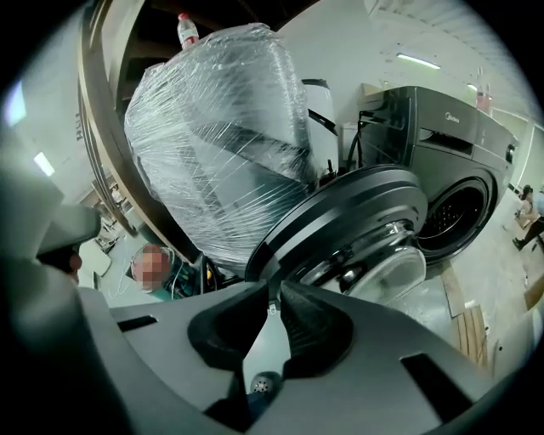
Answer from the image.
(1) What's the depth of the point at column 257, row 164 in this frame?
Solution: It's 0.304 meters away.
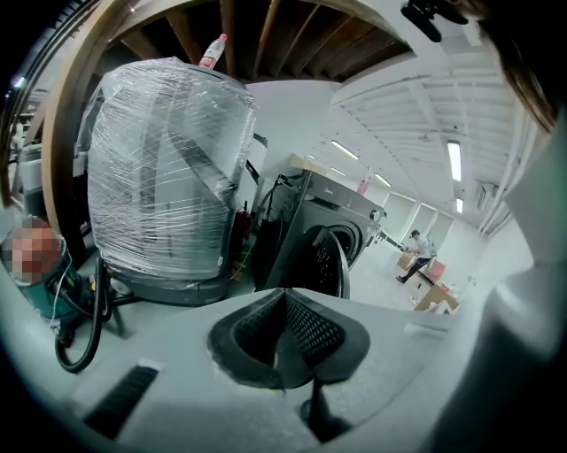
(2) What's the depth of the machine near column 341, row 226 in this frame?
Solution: It's 0.658 meters away.
